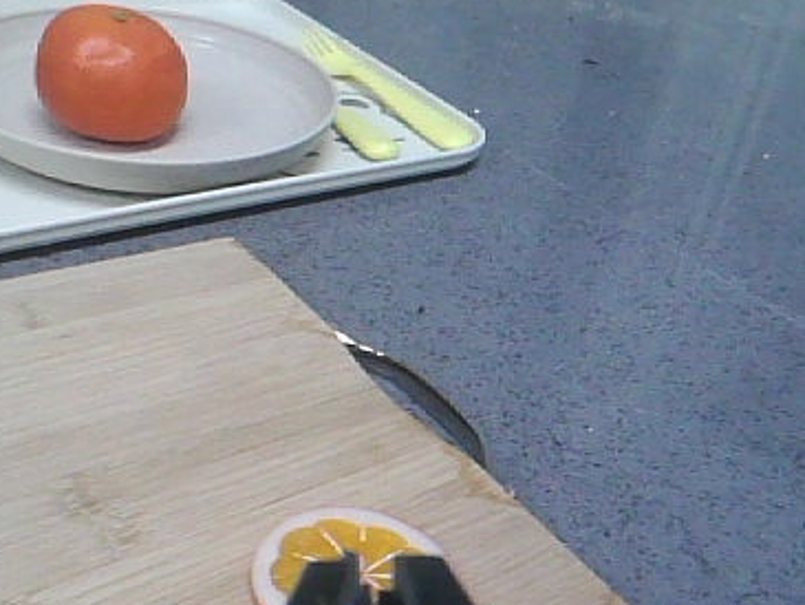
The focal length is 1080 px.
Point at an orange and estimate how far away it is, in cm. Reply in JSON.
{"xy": [111, 71], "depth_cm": 49.6}
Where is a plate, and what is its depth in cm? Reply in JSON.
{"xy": [263, 104], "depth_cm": 60.3}
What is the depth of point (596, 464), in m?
0.388
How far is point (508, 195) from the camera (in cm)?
56.0
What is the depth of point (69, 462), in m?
0.330
